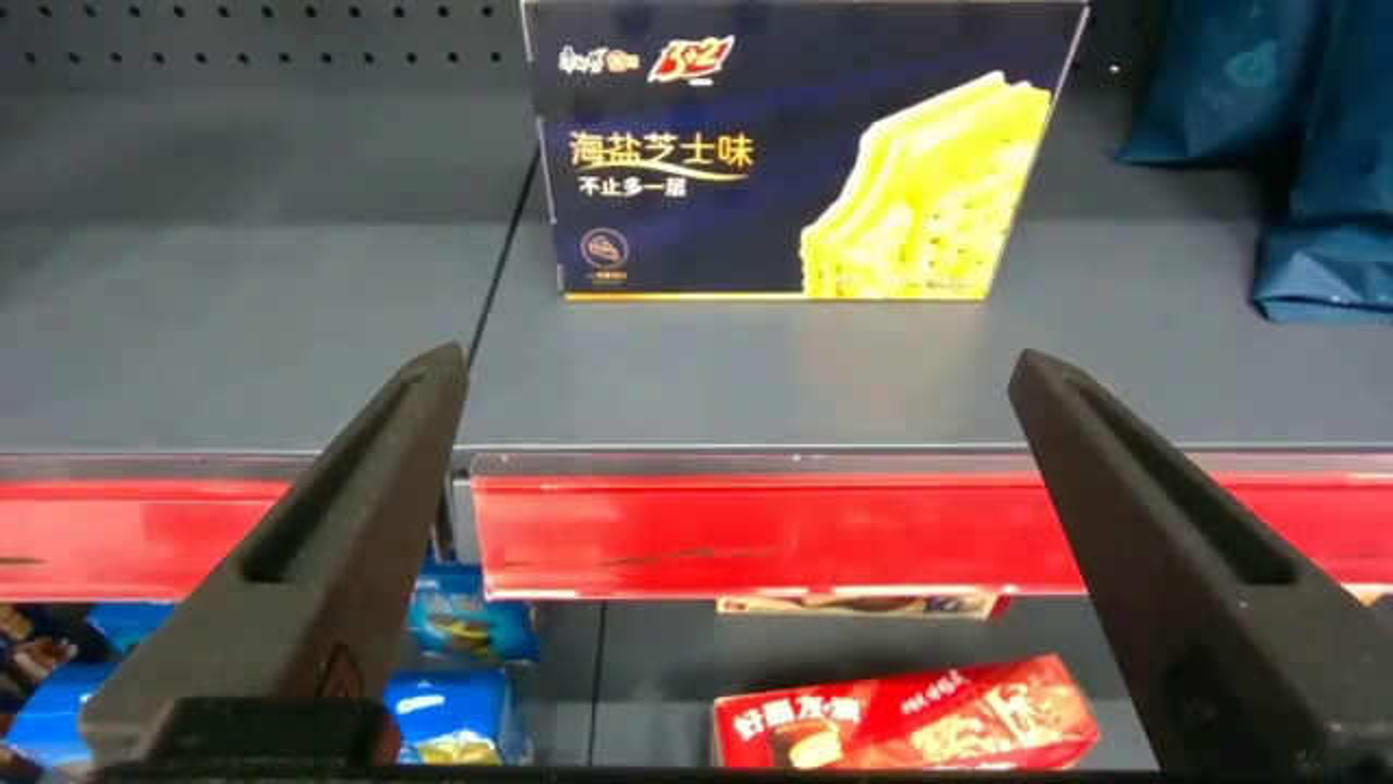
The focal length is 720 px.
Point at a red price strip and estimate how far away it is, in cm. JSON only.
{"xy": [871, 534], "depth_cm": 23.0}
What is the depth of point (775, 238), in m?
0.27
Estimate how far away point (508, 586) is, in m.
0.23
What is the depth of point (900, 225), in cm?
26.5
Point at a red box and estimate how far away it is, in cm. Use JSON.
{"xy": [937, 719], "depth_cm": 47.6}
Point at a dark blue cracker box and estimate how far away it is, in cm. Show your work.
Pixel: (795, 153)
Opposite edges: (540, 150), (1039, 150)
Apparent span = 1039 - 540 = 499 px
Actual span ~ 17.0 cm
Depth = focal length * actual span / apparent span = 720 * 17.0 / 499 = 24.5 cm
